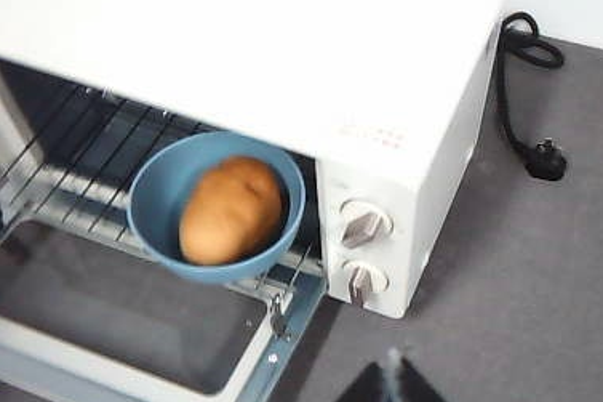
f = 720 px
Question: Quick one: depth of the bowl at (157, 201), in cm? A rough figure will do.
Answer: Approx. 51 centimetres.

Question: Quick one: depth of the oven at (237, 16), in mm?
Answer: Approx. 502 millimetres.

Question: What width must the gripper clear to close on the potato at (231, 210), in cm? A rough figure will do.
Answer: Approx. 7 centimetres.

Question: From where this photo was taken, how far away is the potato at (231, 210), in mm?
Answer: Approx. 481 millimetres.

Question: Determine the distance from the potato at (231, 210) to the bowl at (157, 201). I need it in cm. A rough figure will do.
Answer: Approx. 7 centimetres.

